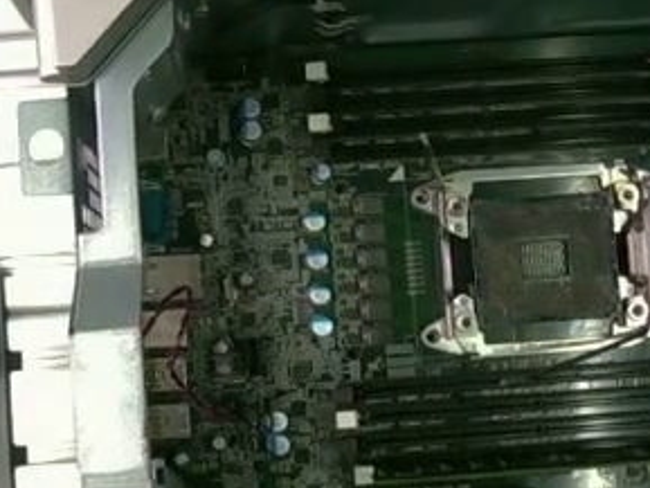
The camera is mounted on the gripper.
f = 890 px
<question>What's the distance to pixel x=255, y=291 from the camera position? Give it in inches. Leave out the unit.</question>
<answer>14.0</answer>
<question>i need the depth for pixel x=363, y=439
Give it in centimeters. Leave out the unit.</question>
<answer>34.5</answer>
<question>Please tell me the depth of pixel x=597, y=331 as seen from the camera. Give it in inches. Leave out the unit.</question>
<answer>14.4</answer>
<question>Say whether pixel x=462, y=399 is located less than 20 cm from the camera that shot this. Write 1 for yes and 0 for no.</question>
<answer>0</answer>
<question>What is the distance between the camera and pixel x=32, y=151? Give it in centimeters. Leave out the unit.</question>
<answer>21.9</answer>
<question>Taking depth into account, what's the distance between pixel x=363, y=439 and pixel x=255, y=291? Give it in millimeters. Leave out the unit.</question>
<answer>72</answer>
